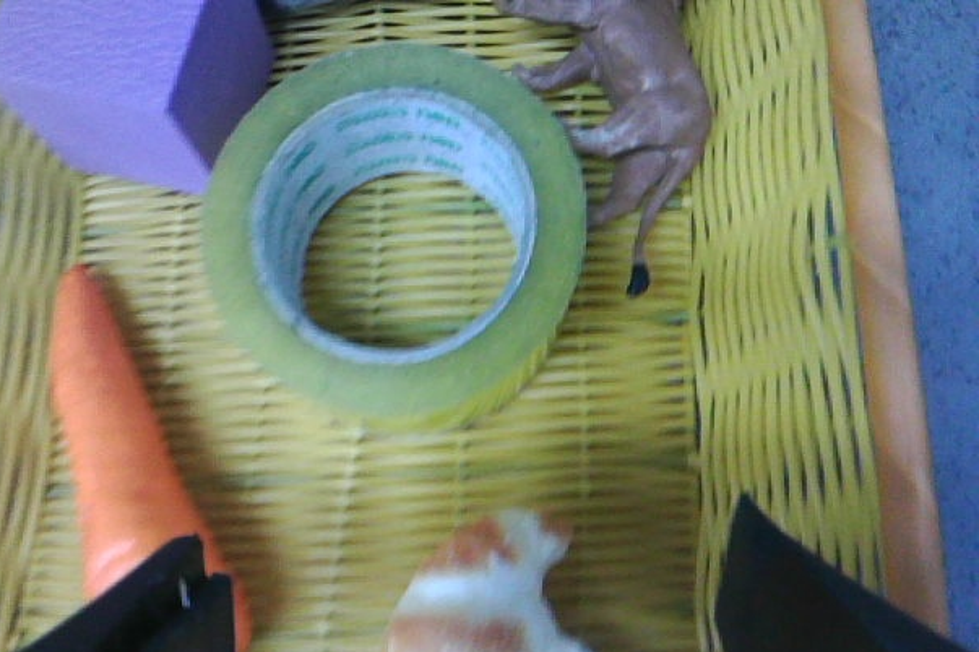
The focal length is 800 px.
For alignment with the tape at pixel (x=374, y=112), how much vertical motion in the tool frame does the gripper need?
=> From the hand camera's perspective, the tape at pixel (x=374, y=112) is offset from the gripper centerline by 5.9 cm up.
What would it take, sideways and vertically, for the arm to point at the purple box at pixel (x=137, y=88)?
=> For a straight-on approach to the purple box at pixel (x=137, y=88), shift the end effector 9.5 cm to the left and 6.6 cm up.
How far am I from the yellow basket at pixel (x=692, y=396), measured at the fingertips?
=> The separation between the fingertips and the yellow basket at pixel (x=692, y=396) measures 16.9 cm.
Follow the gripper's pointing line: does it get within 4 cm of the carrot at pixel (x=137, y=506)?
=> no
